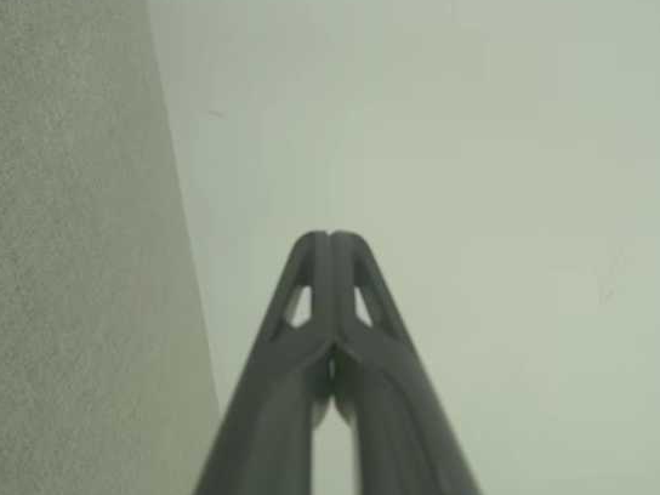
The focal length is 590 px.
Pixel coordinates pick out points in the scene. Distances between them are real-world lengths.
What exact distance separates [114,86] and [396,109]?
0.34 metres

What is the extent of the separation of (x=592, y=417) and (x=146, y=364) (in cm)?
60.2

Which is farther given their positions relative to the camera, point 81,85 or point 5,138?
point 81,85

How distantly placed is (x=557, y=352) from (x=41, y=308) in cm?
61.2

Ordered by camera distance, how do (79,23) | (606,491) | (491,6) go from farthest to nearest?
1. (606,491)
2. (491,6)
3. (79,23)

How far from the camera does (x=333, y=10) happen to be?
55.9 cm

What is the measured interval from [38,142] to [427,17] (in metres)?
0.42

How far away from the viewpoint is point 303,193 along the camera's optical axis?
657 mm

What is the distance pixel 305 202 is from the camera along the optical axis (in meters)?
0.66

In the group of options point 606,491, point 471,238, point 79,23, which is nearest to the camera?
point 79,23

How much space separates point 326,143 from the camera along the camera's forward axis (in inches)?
24.60

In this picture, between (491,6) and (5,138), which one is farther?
(491,6)

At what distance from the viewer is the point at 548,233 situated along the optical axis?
628mm

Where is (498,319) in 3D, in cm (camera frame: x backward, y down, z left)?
(-68.0, 8.3, -19.3)

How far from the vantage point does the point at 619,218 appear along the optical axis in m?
0.62

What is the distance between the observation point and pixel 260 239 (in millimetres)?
690

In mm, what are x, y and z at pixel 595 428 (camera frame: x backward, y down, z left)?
(-761, 232, -339)

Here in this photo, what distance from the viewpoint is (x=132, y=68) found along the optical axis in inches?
13.60

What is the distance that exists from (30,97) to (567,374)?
672 millimetres

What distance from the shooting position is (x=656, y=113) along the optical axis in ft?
1.89

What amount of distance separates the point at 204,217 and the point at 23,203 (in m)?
0.46

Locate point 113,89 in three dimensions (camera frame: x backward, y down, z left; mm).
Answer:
(-314, -87, 118)

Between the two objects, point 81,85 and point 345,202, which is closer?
point 81,85
